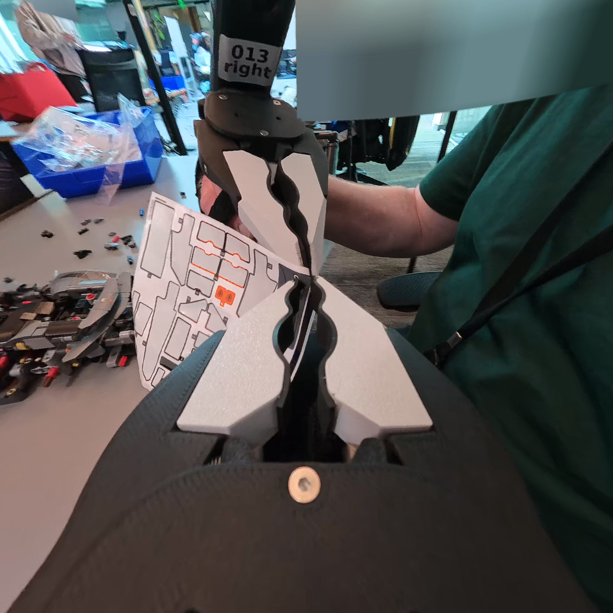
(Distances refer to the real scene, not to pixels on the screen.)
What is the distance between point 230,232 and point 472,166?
297mm

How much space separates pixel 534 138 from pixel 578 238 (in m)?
0.100

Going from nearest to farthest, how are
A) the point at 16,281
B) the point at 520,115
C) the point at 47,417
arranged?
the point at 47,417
the point at 520,115
the point at 16,281

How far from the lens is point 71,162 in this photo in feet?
1.759

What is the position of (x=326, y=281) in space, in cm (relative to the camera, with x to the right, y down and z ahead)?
(0.9, -1.2, 12.4)

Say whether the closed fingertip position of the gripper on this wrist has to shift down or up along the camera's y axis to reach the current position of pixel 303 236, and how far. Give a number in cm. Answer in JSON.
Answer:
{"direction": "up", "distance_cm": 2.8}

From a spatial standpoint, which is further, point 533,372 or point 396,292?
point 396,292

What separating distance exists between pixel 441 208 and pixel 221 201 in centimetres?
29.7

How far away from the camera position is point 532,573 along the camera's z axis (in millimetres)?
42

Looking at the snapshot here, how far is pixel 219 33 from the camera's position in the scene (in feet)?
0.510

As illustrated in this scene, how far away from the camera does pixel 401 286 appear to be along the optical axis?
0.478m

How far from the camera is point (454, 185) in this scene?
12.52 inches

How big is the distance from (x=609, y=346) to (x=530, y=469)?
0.315ft

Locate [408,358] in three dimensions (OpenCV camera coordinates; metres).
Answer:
(0.033, 0.017, 0.082)

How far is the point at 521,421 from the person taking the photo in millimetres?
185

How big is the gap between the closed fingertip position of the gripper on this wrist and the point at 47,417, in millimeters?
244

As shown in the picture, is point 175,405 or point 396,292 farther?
point 396,292

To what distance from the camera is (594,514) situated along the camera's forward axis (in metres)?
0.154

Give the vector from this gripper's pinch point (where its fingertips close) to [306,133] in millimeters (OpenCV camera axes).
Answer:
(0, -118, 47)

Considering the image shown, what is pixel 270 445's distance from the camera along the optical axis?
0.188 m

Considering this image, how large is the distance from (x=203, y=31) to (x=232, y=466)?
742.4 cm

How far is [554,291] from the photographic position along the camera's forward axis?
0.597ft

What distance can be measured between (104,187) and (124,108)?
0.156m

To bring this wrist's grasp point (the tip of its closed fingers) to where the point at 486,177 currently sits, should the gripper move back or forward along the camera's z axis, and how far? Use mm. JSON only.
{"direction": "forward", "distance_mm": 109}

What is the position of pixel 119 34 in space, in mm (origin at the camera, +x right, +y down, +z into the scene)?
(-3623, -5290, 4993)

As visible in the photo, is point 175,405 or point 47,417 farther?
point 47,417

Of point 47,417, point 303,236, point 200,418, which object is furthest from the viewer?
point 47,417
